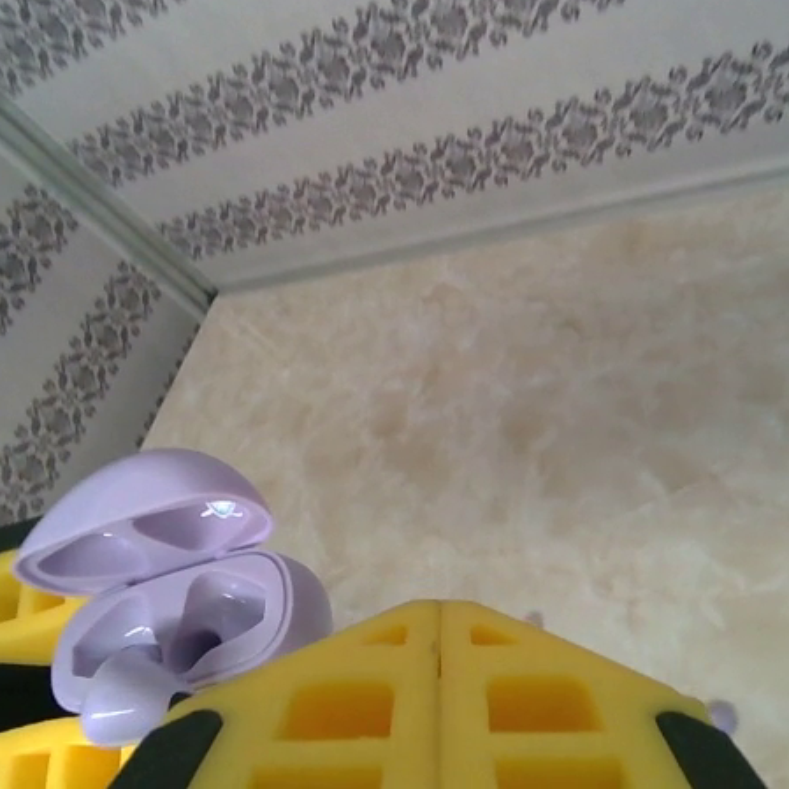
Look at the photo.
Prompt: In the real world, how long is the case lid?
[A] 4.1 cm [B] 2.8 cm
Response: A

